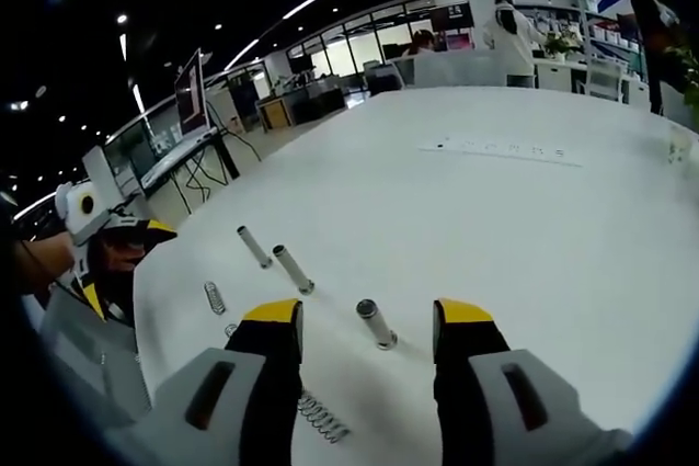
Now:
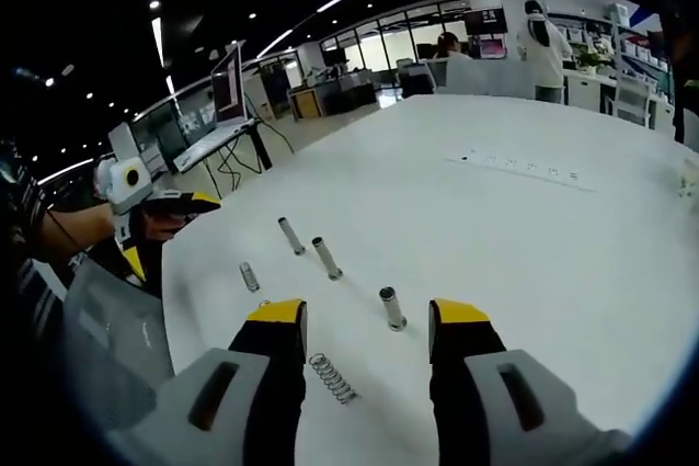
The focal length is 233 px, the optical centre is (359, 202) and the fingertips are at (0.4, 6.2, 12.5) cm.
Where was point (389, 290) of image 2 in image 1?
[369, 303]
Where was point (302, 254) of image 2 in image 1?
[269, 267]
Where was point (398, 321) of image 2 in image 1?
[386, 338]
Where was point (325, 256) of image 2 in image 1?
[292, 266]
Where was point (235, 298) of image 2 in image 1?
[201, 323]
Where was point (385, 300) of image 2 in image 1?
[364, 317]
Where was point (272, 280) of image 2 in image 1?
[240, 299]
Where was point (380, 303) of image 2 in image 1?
[360, 320]
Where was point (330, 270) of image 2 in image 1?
[299, 282]
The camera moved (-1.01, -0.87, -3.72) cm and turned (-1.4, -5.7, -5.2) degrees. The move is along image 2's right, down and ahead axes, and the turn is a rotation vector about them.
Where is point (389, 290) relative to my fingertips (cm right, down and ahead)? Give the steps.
Same point in image 1: (369, 303)
Lens distortion: small
Corrected for the turn = (369, 303) rotated by (1.4, 5.7, 5.2) degrees = (383, 299)
Shift in y = 299 - 290 = 9 px, too small to triangulate
Depth: about 16.5 cm
Right of the camera: about 2.3 cm
Down from the camera: about 6.6 cm
Offset = (right, down, depth) - fingertips = (2.3, 6.6, 16.5) - (0.4, 6.2, 12.5) = (1.9, 0.4, 4.0) cm
Between the fingers? no
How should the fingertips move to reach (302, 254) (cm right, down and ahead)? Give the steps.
Same point in image 1: (269, 267)
Lens distortion: too large to triangulate
Depth: about 30.6 cm
Right of the camera: about -7.7 cm
Down from the camera: about 7.2 cm
Offset = (right, down, depth) - fingertips = (-7.7, 7.2, 30.6) - (0.4, 6.2, 12.5) = (-8.1, 1.0, 18.1) cm
Between the fingers? no
